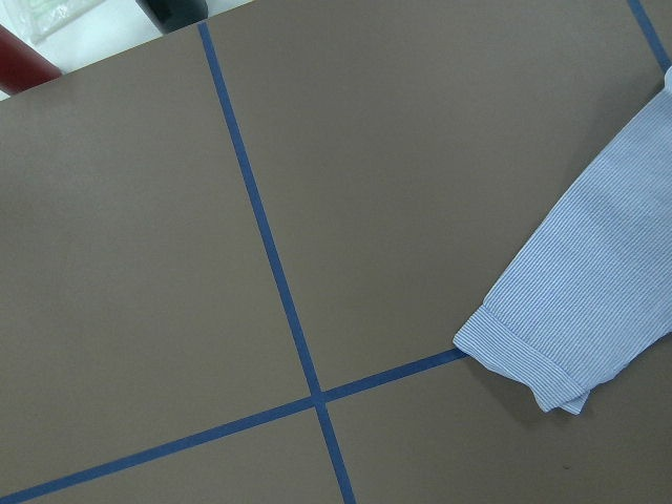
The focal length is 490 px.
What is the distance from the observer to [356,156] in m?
0.465

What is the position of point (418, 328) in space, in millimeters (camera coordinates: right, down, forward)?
(73, 65, 436)

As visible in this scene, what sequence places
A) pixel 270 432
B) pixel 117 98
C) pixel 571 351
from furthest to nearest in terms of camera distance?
pixel 117 98 > pixel 270 432 > pixel 571 351

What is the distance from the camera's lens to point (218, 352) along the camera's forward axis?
1.489ft

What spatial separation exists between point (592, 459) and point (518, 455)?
0.060m

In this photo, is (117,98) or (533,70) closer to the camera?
(533,70)

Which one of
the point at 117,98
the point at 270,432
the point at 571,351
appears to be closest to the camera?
the point at 571,351

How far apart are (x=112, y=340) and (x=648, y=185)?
19.92 inches

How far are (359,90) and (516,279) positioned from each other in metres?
0.230

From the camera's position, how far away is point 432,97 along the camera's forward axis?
465 mm

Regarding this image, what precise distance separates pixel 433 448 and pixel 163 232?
0.320 metres

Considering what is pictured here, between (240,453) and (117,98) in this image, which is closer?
(240,453)

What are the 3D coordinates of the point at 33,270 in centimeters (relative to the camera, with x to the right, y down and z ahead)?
(-30.4, 1.6, 48.8)

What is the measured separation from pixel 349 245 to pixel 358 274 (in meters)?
0.029

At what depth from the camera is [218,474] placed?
1.440ft

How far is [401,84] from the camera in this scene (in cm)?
47.0

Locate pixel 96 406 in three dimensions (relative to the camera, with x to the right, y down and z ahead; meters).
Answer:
(-0.227, 0.144, 0.460)

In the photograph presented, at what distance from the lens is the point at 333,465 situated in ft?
1.404

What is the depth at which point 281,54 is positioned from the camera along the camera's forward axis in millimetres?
489

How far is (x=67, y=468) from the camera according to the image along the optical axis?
0.456 meters

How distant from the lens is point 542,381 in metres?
0.403

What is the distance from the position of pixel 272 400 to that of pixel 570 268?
0.945 ft

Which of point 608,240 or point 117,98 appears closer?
point 608,240
